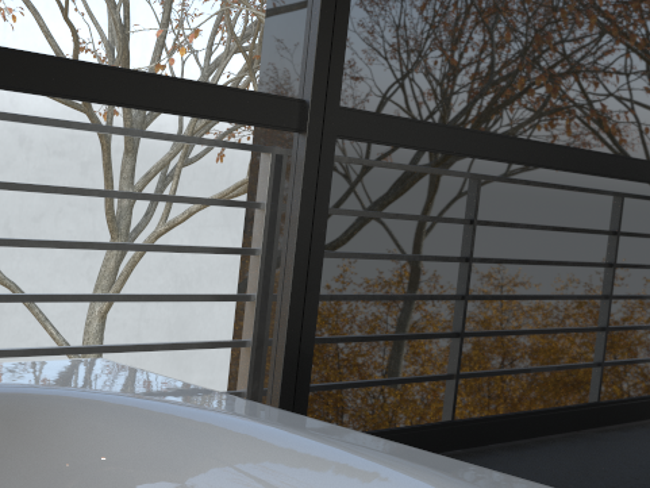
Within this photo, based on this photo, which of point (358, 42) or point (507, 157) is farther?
point (358, 42)

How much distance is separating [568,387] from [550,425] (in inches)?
4.1

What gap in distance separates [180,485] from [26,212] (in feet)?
9.47

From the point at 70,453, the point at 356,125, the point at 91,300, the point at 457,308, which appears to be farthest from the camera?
the point at 91,300

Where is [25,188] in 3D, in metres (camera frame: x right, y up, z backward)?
(-1.55, 0.29, -6.11)

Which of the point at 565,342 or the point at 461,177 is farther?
the point at 461,177

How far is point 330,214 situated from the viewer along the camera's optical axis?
11.0ft

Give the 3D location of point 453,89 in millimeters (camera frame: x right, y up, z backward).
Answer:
(327, 394, -3091)

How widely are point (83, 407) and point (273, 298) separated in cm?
564

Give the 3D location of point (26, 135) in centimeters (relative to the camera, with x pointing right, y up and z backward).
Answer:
(-110, 40, -436)

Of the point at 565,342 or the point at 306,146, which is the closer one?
the point at 565,342

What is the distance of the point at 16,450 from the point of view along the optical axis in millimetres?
1717

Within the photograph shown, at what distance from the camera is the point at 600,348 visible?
280cm

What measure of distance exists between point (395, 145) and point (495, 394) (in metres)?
0.71

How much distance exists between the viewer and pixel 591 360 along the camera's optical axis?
2.81m

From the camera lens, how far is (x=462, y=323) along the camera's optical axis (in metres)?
3.05

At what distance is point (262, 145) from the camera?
7453 mm

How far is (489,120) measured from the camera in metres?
3.02

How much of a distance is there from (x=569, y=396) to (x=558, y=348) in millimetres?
116

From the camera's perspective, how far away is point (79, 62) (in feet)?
9.04

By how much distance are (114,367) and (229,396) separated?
0.87 ft

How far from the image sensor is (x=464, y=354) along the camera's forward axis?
9.98 ft

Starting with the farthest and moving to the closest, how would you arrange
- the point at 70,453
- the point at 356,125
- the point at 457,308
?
the point at 356,125
the point at 457,308
the point at 70,453
